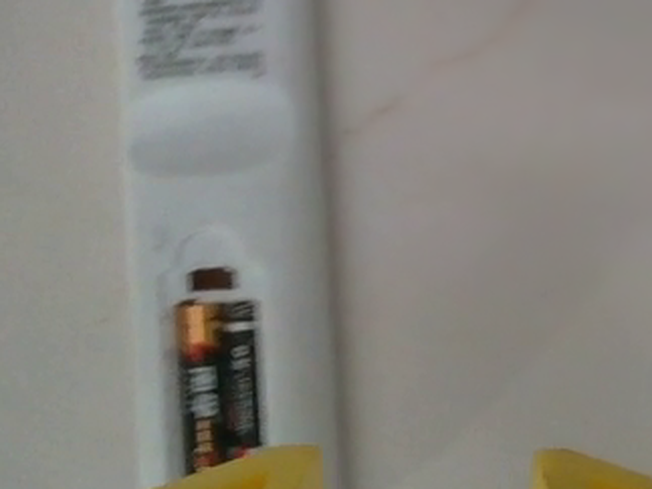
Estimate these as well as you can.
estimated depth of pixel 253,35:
19 cm
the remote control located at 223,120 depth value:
19 cm
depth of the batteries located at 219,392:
19 cm
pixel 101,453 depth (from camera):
22 cm
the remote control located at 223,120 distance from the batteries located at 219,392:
6 cm
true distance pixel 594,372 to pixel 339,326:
6 cm
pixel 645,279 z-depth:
18 cm
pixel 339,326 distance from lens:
20 cm
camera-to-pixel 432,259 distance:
20 cm
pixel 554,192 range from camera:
19 cm
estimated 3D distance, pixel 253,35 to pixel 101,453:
12 cm
